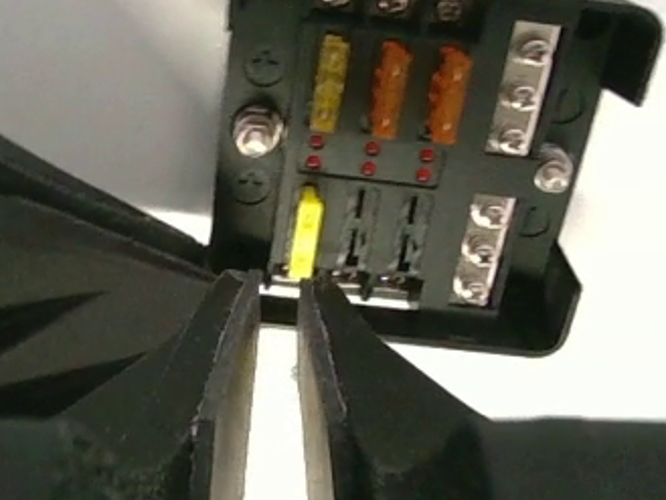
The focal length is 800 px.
[request] depth of point (231, 45)
Round it.
[reply] ~17 cm.
[request] Please compute the straight-line distance between point (426, 324) and point (557, 213). Round it.
[reply] ~4 cm.
[request] Tell me the distance between the camera and point (233, 150). Round it.
[reply] ~18 cm.
[request] i need the depth for point (231, 150)
Round it.
[reply] ~18 cm.
[request] From this vantage point, how far off is point (557, 213)? Round it.
[reply] ~19 cm.
[request] please estimate depth for point (426, 324)
Round it.
[reply] ~19 cm.
[request] Looking at this photo, what's the depth of point (353, 207)? Round it.
[reply] ~18 cm.
[request] Is point (118, 162) in excess of 36 cm from the lens? Yes or no?
[reply] No.
